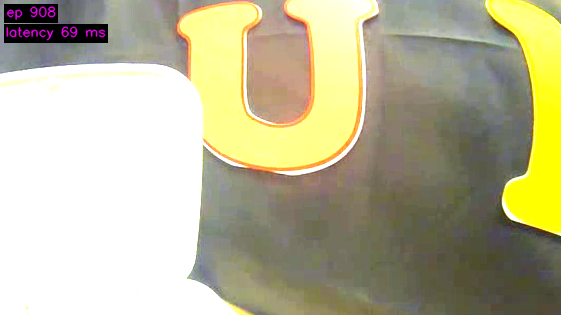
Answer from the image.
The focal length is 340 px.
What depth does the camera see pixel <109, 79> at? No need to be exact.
Around 0.19 meters.
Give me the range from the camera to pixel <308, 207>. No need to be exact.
Looks like 0.43 meters.
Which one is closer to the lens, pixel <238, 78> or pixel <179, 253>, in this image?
Pixel <179, 253>, by the look of it.
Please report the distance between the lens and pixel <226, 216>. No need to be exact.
Its depth is about 0.50 meters.
